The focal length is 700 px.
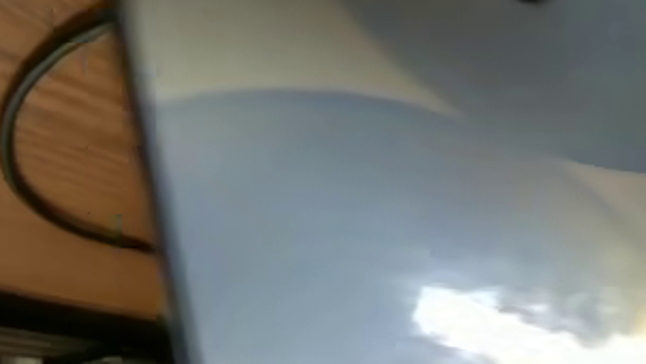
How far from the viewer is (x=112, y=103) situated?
0.772 feet

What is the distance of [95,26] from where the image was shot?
0.20 m

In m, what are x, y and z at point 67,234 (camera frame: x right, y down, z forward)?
(-0.112, 0.025, 0.331)

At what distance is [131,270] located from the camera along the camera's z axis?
0.38 meters

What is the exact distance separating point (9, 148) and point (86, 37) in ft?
0.24

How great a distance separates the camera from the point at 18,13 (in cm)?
19.5

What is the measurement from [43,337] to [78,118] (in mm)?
226

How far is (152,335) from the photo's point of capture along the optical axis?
478 millimetres

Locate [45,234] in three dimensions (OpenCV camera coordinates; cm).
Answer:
(-12.1, 2.4, 32.9)

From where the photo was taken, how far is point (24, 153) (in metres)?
0.26

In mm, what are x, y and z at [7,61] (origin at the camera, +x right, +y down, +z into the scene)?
(-86, -33, 213)

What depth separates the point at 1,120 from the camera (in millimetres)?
241

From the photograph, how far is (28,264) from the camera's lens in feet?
1.19

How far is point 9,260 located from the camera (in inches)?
13.93
